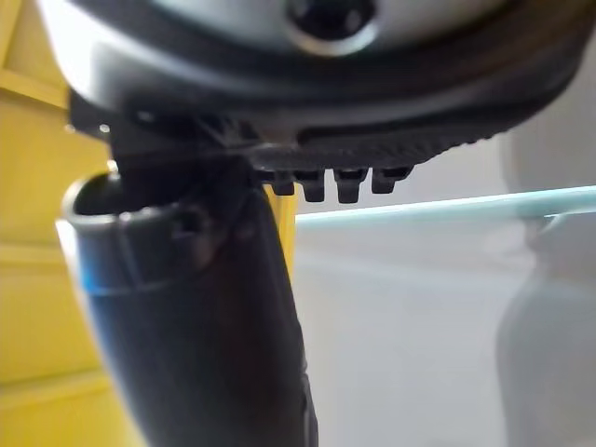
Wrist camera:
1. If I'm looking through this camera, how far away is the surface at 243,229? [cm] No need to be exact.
Roughly 5 cm.
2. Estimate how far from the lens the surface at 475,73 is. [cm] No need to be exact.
I'd estimate 8 cm.
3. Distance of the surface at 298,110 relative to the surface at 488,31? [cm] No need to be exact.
I get 6 cm.
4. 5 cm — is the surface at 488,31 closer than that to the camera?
No
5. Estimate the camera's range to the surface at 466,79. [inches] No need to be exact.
Around 3 in.
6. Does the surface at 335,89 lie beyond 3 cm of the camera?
Yes
